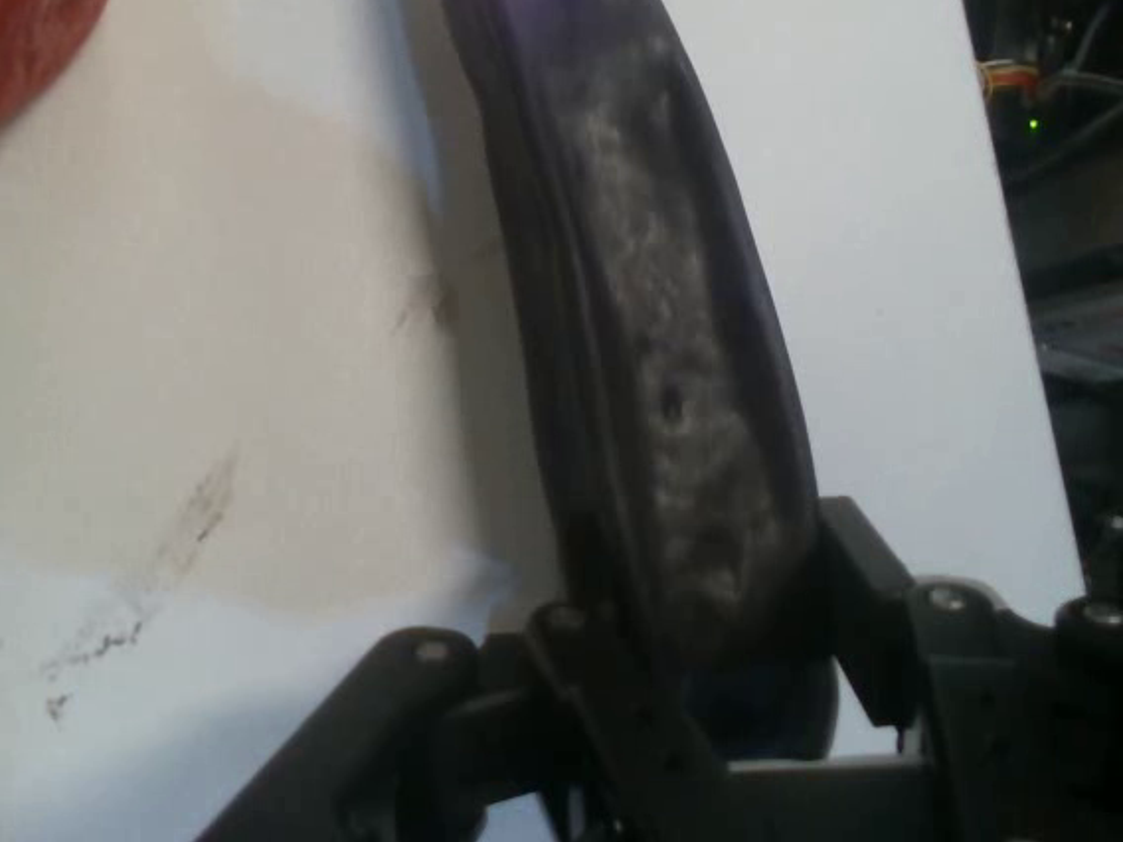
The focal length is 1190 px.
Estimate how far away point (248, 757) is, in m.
0.20
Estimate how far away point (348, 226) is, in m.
0.22
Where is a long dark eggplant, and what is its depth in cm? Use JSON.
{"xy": [663, 398], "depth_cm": 16.5}
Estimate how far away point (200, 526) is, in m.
0.21
